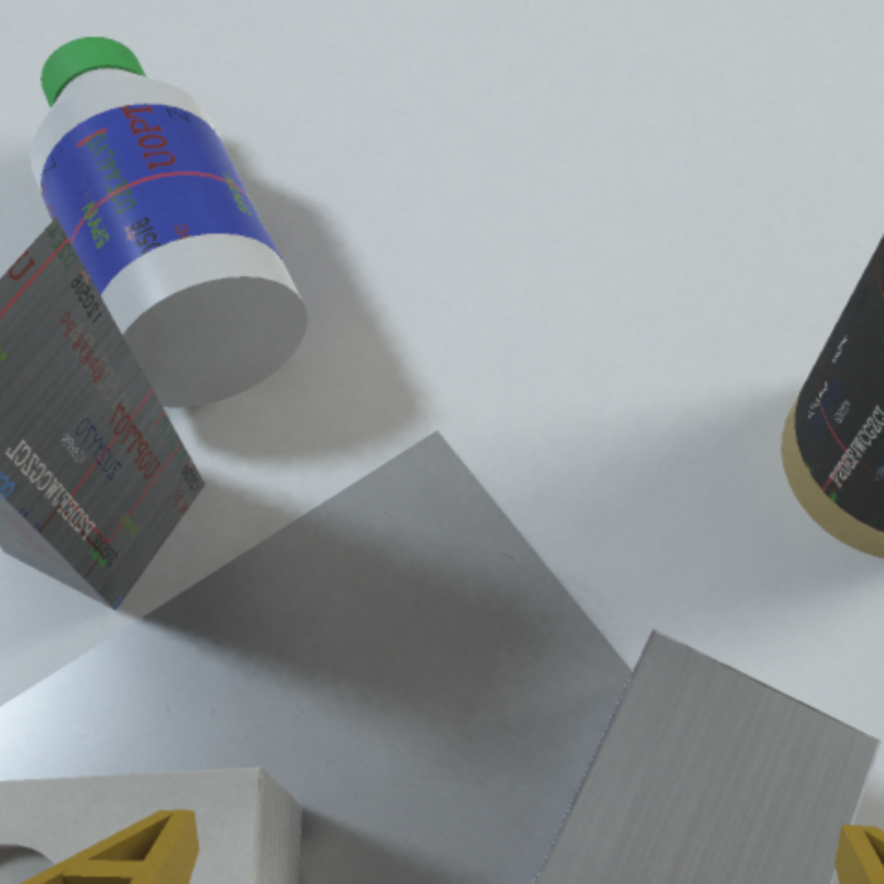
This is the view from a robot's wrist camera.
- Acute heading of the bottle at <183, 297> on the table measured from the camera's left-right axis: 65 deg
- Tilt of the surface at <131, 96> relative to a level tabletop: 16 deg
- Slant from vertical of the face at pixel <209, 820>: 90 deg
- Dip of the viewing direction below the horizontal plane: 62 deg
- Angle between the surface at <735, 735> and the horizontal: 0 deg
